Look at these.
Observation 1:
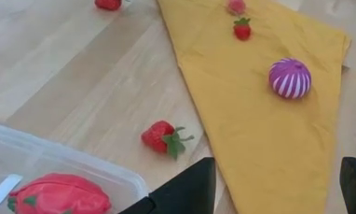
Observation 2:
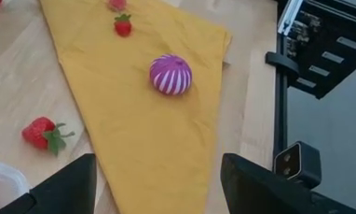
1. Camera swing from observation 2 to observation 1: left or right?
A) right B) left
B)
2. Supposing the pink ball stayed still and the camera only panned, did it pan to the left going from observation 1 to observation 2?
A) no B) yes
A)
